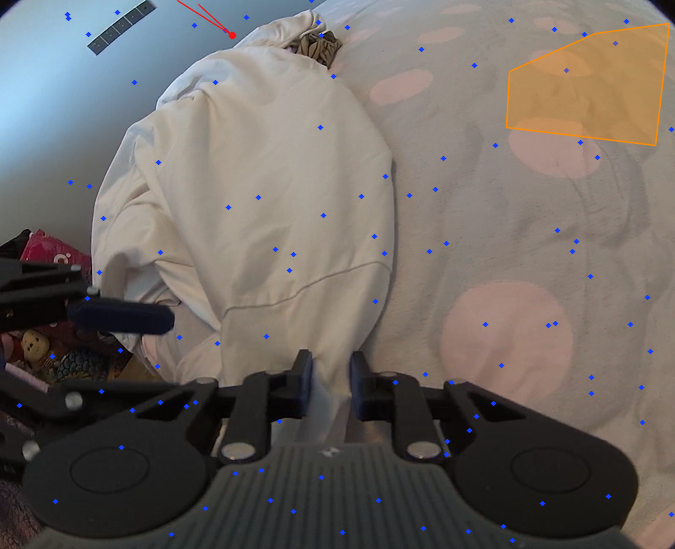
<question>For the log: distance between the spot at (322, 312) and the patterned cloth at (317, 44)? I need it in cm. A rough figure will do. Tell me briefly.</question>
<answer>Around 41 cm, point to point.</answer>
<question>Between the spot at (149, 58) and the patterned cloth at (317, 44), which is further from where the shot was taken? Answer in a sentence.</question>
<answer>It's the spot at (149, 58).</answer>
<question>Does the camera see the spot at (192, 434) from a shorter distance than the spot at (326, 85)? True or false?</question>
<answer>True</answer>
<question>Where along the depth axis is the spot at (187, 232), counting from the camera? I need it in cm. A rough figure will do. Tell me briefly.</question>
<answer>About 18 cm.</answer>
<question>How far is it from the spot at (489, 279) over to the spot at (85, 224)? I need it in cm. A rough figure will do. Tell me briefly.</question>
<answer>Roughly 158 cm.</answer>
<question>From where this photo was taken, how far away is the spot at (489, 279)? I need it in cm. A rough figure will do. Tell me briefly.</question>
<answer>Looks like 15 cm.</answer>
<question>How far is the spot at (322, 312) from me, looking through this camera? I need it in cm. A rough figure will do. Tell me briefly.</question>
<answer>Looks like 15 cm.</answer>
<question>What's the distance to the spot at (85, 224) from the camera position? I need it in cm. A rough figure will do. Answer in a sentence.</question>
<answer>It's 110 cm away.</answer>
